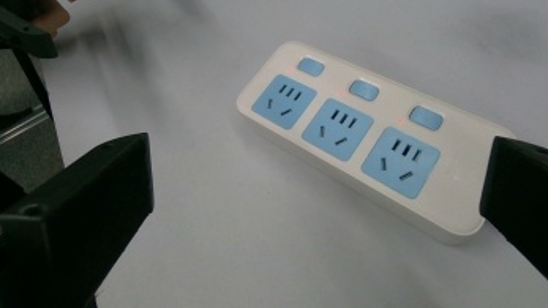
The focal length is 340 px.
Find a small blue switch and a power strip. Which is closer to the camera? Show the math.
Small blue switch: at (310, 65), depth ≈ 24.4 cm
Power strip: at (400, 146), depth ≈ 20.1 cm
Comparison: 20.1 < 24.4
Answer: power strip
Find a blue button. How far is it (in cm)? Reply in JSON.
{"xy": [428, 119], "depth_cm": 20.6}
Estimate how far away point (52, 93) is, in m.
0.328
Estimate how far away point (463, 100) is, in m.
0.238
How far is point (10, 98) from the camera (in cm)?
140.6
